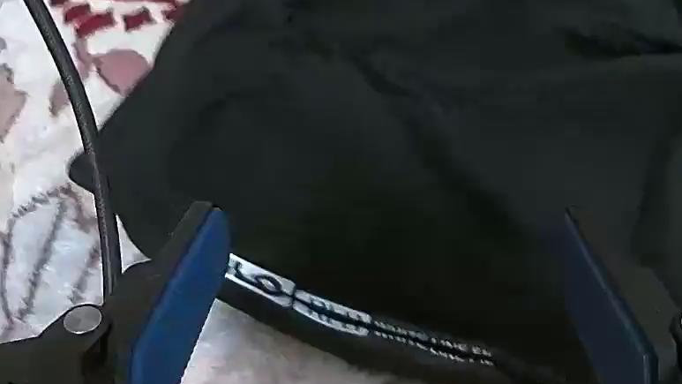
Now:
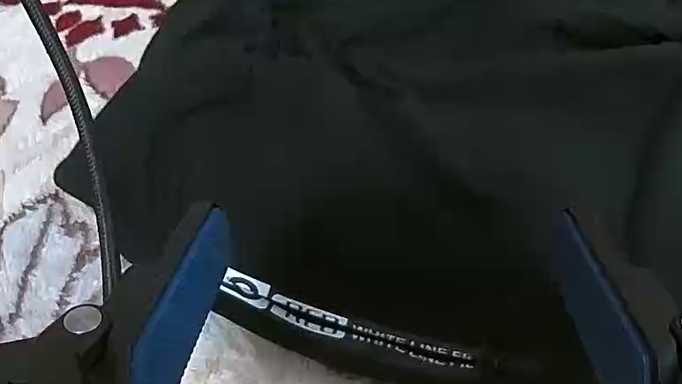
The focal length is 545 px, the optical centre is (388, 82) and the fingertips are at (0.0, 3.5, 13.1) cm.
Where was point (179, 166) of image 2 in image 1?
[196, 162]
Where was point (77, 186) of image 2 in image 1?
[95, 181]
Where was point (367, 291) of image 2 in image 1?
[387, 290]
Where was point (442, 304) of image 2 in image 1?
[458, 303]
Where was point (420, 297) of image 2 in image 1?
[440, 295]
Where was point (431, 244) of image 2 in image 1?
[451, 244]
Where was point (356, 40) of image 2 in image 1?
[375, 41]
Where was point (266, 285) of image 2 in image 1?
[290, 282]
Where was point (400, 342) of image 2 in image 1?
[422, 339]
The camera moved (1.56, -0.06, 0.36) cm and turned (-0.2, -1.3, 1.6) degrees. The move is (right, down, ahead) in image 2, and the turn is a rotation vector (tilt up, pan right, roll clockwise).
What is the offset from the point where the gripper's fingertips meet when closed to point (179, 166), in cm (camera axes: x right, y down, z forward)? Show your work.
Same point in image 1: (196, 162)
Lens distortion: too large to triangulate
Estimated depth ≈ 22.0 cm
Right of the camera ≈ -9.0 cm
Down from the camera ≈ 3.6 cm
Offset = (right, down, depth) − fingertips = (-9.0, 3.6, 22.0) − (0.0, 3.5, 13.1) = (-9.0, 0.1, 8.9) cm
Between the fingers? no
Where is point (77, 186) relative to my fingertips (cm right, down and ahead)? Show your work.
Same point in image 1: (95, 181)
Lens distortion: too large to triangulate
Estimated depth ≈ 22.1 cm
Right of the camera ≈ -14.5 cm
Down from the camera ≈ 4.8 cm
Offset = (right, down, depth) − fingertips = (-14.5, 4.8, 22.1) − (0.0, 3.5, 13.1) = (-14.5, 1.3, 9.0) cm
Between the fingers? no
